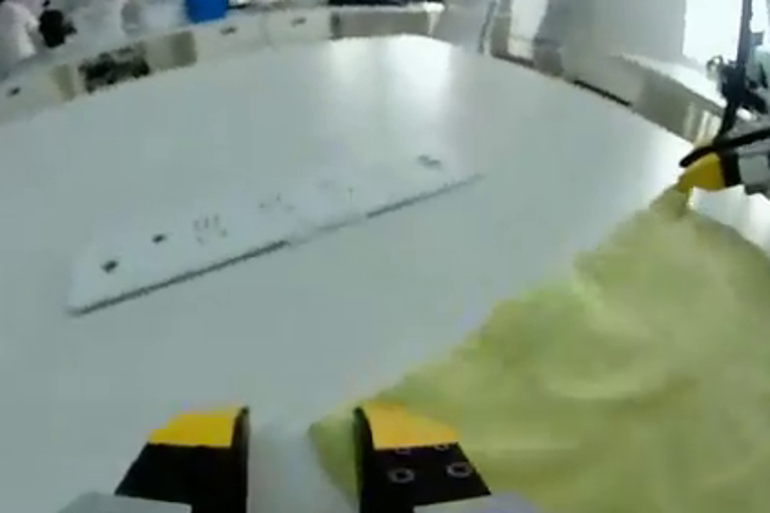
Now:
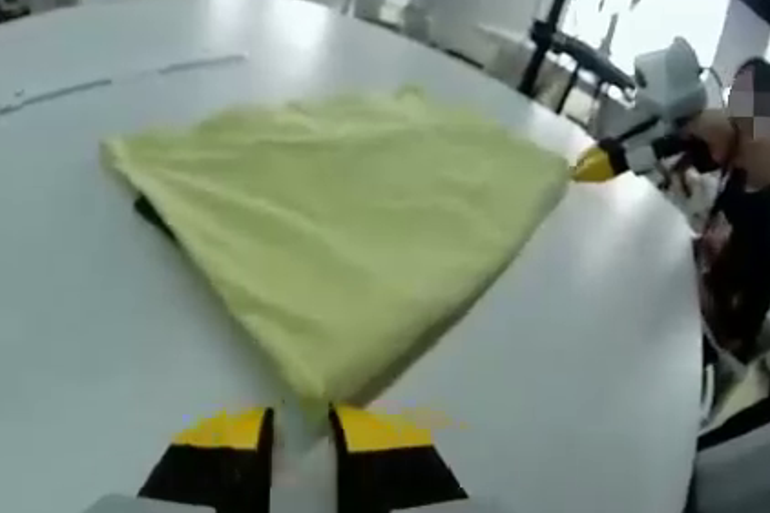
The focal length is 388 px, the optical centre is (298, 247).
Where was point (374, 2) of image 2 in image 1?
[503, 36]
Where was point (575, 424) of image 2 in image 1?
out of view
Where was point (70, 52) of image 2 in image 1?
[195, 154]
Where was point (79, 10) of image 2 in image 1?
[199, 72]
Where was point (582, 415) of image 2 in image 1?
out of view
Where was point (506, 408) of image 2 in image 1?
out of view
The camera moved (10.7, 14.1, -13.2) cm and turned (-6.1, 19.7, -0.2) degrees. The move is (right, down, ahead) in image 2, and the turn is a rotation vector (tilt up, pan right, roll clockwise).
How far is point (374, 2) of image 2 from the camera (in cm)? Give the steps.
Same point in image 1: (503, 36)
Lens distortion: too large to triangulate
Depth ≈ 317.1 cm
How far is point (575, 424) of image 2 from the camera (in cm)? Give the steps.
Same point in image 1: out of view, so can't triangulate
Depth ≈ 13.7 cm
